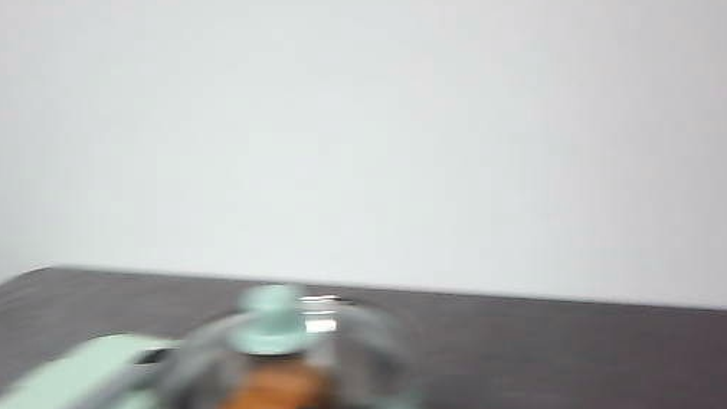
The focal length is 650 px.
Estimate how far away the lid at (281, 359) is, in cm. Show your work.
Physical size ~ 15.2 cm
Opposite edges: (162, 394), (397, 326)
Apparent size = sqrt((397 - 162)**2 + (394 - 326)**2) = 245 px
Distance = focal length * physical size / apparent size = 650 * 15.2 / 245 = 40.3 cm
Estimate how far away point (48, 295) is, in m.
0.965
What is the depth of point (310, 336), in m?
0.382
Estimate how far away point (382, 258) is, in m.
0.805
